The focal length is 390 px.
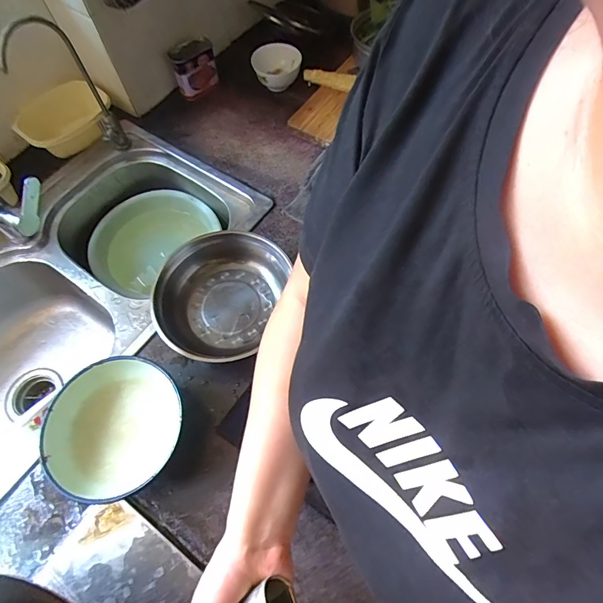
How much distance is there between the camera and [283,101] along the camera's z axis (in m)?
0.877

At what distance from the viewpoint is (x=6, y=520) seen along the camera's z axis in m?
0.518

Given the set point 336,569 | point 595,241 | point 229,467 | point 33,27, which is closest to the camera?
point 595,241

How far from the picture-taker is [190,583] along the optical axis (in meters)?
0.471

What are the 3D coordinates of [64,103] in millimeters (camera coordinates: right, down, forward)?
(-522, -434, 847)

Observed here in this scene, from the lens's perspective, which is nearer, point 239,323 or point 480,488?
point 480,488

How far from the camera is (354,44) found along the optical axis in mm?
888

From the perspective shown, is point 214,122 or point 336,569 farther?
point 214,122

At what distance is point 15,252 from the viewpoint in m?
0.717

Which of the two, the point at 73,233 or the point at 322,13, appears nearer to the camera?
the point at 73,233

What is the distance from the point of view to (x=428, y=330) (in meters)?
0.192

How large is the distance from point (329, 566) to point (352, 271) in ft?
1.442

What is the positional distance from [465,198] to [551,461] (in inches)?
4.44

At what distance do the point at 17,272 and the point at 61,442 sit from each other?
38.5cm

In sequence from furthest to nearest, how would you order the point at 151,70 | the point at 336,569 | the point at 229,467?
the point at 151,70
the point at 229,467
the point at 336,569

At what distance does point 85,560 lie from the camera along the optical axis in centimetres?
48.6

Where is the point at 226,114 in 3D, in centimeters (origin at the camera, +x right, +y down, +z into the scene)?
(-16.8, -42.0, 86.5)

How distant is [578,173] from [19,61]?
36.35 inches

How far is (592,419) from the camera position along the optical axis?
0.141 metres

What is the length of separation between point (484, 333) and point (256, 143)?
2.502 feet

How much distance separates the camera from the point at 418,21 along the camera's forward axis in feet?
0.647

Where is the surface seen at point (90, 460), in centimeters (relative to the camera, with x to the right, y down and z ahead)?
(-29.6, 22.3, 54.0)

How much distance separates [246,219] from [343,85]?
0.395 m
